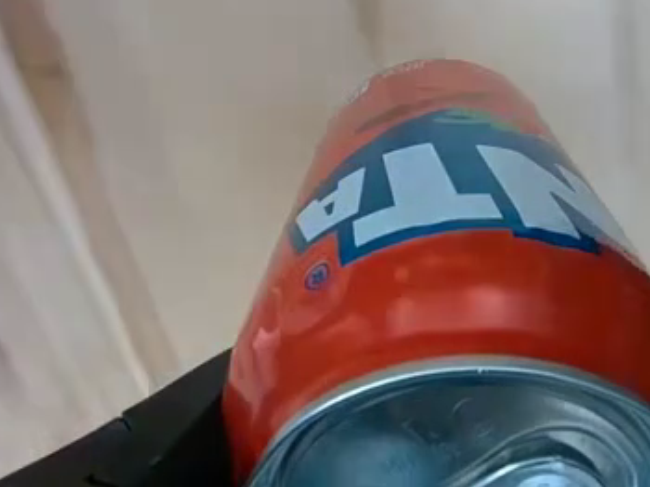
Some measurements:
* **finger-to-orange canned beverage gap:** 4.5 cm
